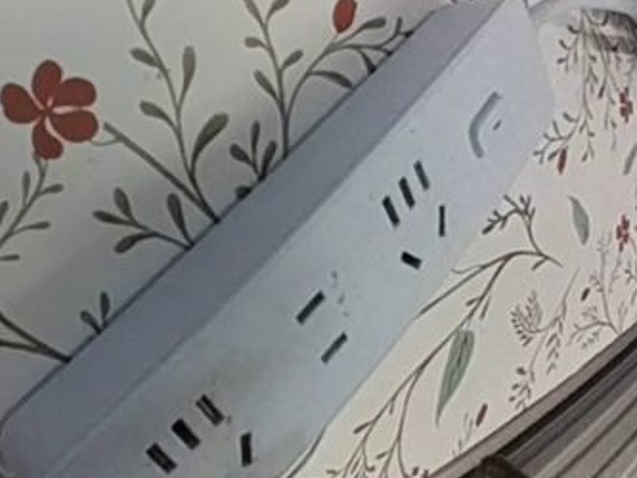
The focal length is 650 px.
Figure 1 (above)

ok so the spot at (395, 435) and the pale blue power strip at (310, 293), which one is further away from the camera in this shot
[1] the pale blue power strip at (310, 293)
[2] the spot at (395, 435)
2
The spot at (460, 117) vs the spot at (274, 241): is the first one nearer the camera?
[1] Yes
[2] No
2
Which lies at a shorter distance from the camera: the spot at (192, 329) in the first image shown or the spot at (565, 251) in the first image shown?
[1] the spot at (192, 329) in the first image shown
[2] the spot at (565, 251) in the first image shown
1
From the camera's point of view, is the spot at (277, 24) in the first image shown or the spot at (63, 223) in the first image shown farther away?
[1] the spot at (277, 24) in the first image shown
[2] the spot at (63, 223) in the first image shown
1
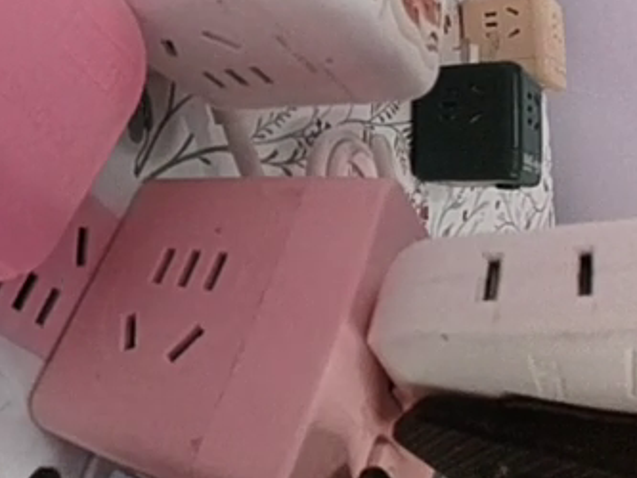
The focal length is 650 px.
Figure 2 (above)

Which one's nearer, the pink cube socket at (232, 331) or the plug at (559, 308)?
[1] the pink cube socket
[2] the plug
2
